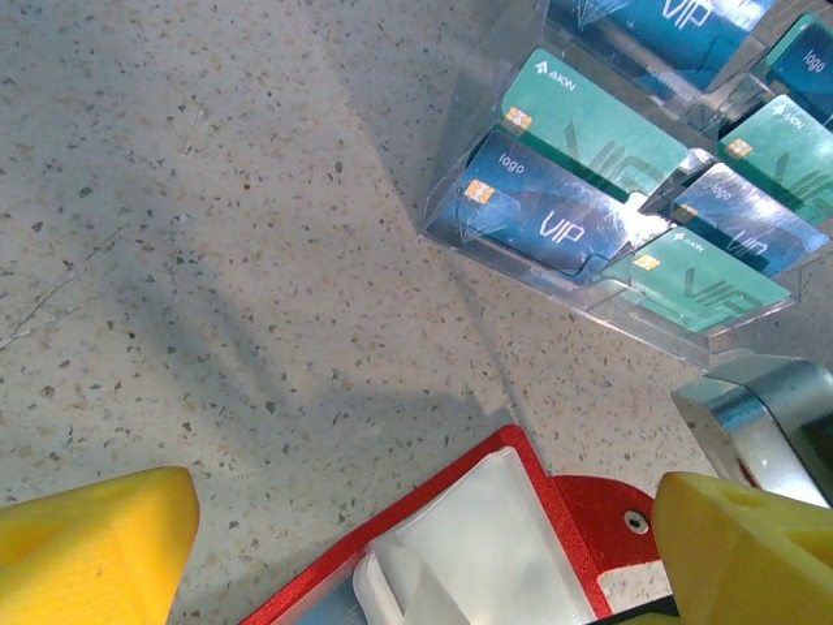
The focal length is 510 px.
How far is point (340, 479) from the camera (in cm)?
18.6
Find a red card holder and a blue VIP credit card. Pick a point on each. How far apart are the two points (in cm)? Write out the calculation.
Red card holder: at (588, 508), depth ~ 22.3 cm
Blue VIP credit card: at (721, 207), depth ~ 23.7 cm
Offset across the image ~ 15.2 cm
Depth offset = 23.7 - 22.3 = 1.4 cm
Distance = sqrt(offset across the image**2 + depth offset**2) = sqrt(15.2**2 + 1.4**2) = 15.3 cm
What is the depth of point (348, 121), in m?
0.228
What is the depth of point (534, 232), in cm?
22.9
